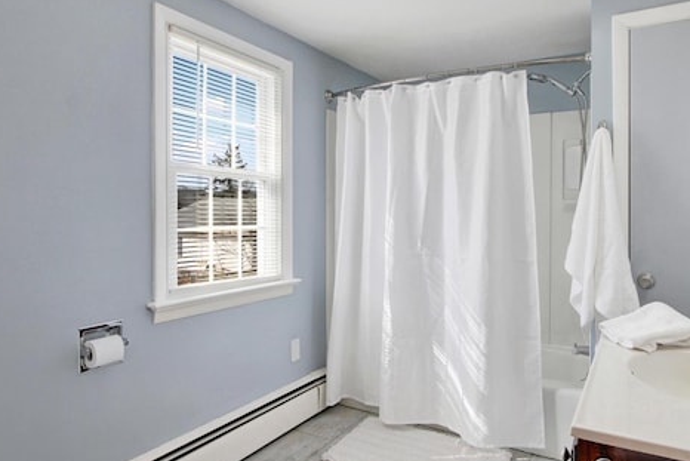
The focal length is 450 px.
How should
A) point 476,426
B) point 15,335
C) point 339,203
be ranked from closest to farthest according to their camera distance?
point 15,335 → point 476,426 → point 339,203

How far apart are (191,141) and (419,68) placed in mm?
1883

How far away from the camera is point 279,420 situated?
2578mm

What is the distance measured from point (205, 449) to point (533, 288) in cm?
173

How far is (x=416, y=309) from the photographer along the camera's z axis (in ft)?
8.36

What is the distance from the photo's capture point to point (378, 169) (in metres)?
2.70

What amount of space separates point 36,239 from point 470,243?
1.86 meters

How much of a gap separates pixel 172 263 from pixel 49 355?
0.55 m

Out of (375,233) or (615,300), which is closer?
(615,300)

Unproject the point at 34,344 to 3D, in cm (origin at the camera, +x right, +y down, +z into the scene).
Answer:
(-105, 38, 165)

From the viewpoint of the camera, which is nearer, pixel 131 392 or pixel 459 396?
pixel 131 392

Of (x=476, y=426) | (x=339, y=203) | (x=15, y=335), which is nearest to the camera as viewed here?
(x=15, y=335)

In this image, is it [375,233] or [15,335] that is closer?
[15,335]

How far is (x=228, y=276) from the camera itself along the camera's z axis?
93.4 inches

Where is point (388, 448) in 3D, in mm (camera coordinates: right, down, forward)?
(240, 1143, 2419)

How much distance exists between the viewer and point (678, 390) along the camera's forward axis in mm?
1280

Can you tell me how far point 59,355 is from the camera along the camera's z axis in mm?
1715

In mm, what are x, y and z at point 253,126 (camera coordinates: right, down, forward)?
(-490, -571, 2479)

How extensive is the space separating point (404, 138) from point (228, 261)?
119 cm

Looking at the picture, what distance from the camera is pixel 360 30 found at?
2532mm

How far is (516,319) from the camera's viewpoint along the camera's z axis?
2.26 meters

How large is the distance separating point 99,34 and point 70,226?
74 cm

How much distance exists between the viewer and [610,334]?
146 centimetres
